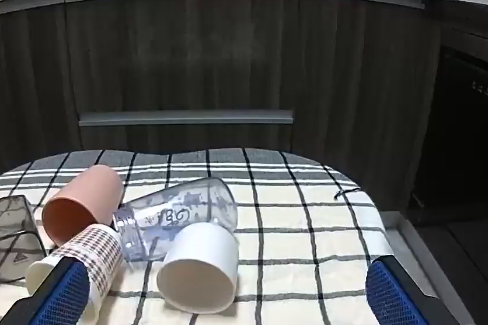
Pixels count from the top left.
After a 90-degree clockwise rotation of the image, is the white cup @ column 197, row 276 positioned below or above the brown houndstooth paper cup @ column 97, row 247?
below
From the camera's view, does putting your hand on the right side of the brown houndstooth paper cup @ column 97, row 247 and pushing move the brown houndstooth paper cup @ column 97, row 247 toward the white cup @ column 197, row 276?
no
